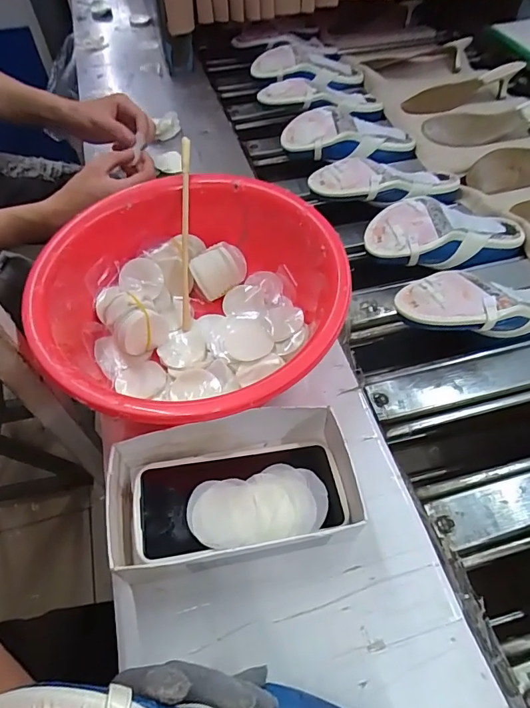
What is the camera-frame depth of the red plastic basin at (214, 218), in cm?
43.6
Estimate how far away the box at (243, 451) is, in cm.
36.8
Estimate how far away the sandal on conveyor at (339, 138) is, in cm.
72.9
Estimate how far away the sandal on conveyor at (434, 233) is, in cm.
58.8
